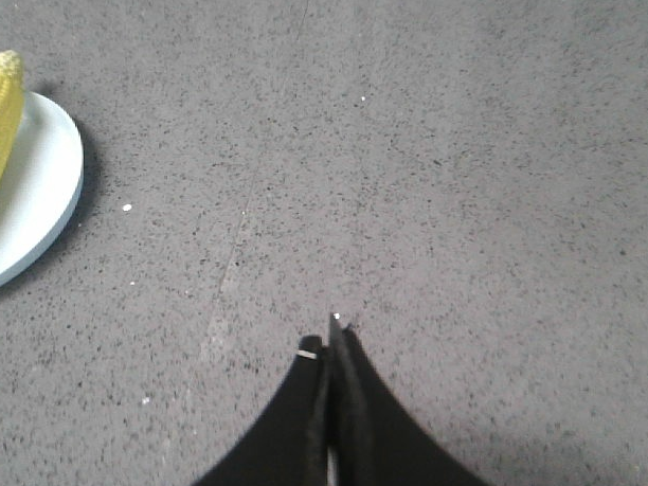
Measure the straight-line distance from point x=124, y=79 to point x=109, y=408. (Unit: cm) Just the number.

26.2

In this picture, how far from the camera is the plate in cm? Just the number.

35.7

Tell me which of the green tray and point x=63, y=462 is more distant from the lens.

No green tray in this image

